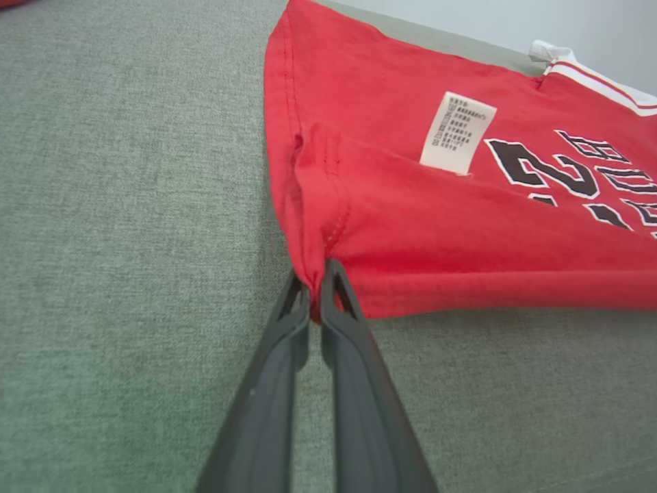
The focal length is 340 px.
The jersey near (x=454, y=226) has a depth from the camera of 14.6cm.
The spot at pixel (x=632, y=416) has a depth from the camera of 15.3cm.
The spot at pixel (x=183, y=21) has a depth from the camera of 20.5cm.
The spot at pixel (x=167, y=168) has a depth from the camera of 13.7cm.
